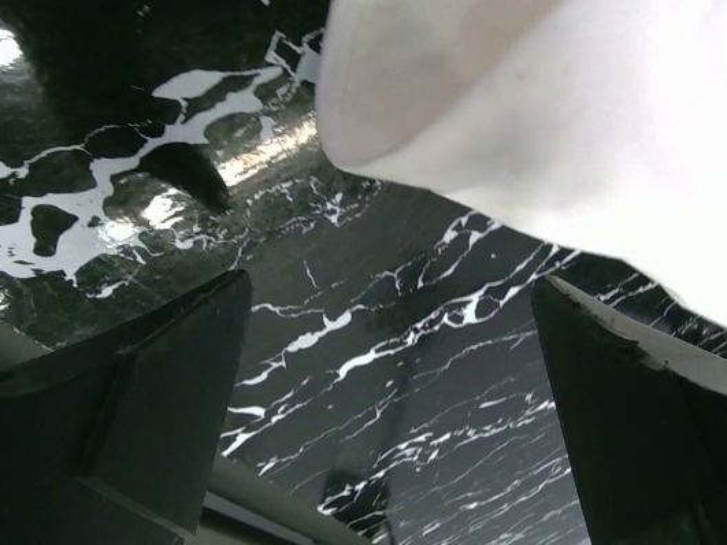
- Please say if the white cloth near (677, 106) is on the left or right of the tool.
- Right
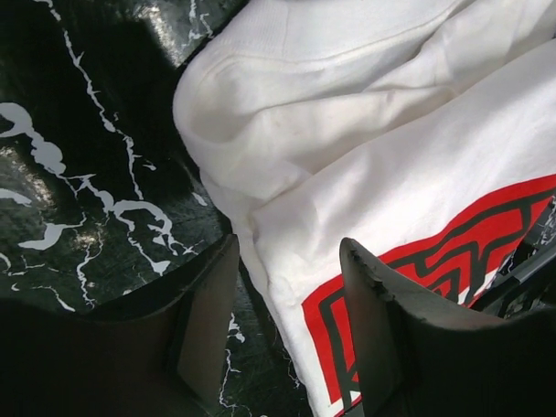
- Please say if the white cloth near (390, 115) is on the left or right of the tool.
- Right
